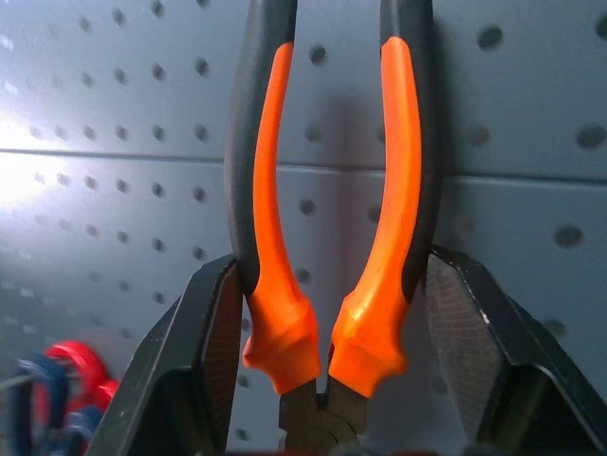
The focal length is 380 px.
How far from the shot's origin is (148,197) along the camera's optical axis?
16.4cm

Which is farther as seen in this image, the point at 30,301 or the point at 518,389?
the point at 30,301

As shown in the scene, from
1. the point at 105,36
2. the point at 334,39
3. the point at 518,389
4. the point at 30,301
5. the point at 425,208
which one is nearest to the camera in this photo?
the point at 518,389

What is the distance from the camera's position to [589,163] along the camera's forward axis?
0.304 feet

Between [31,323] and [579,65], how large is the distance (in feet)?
0.957

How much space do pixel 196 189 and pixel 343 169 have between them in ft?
0.206

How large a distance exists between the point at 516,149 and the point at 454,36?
34mm

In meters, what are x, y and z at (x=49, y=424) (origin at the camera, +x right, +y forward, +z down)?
(-0.123, 0.184, 0.097)

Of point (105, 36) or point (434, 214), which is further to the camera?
point (105, 36)

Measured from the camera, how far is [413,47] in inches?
3.27

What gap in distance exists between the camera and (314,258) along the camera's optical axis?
0.430ft

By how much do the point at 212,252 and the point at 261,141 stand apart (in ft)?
0.259

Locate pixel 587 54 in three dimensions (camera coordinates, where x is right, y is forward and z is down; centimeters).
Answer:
(7.0, 8.9, -4.2)

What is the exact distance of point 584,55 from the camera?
0.090 m

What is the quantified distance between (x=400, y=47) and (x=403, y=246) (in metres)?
0.044

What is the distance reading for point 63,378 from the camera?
0.608 ft

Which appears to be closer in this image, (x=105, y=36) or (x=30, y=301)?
(x=105, y=36)

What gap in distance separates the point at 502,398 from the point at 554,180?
2.44 inches

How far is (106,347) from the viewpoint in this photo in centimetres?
19.8

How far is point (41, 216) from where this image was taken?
0.684ft

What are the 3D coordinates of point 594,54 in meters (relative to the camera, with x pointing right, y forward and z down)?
(0.071, 0.089, -0.042)

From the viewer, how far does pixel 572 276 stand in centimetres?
9.8

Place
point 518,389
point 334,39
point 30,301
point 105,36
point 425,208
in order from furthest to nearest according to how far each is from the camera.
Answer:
1. point 30,301
2. point 105,36
3. point 334,39
4. point 425,208
5. point 518,389
